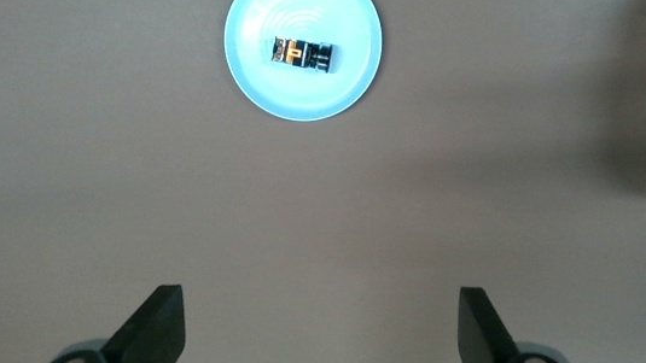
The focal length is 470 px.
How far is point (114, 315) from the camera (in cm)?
64.3
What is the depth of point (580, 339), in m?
0.623
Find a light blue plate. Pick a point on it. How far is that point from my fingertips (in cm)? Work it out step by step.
Where the fingertips would meet: at (320, 313), depth: about 16.4 cm
Light blue plate: at (310, 1), depth: about 54.7 cm
Ahead = object depth - fingertip depth = 54.7 - 16.4 = 38.3 cm
Right of the fingertips: about -3.6 cm
Down from the fingertips: about -22.0 cm
Total distance = sqrt(ahead^2 + right^2 + down^2) = sqrt(38.3^2 + (-3.6)^2 + (-22.0)^2) = 44.3 cm
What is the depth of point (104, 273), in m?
0.632
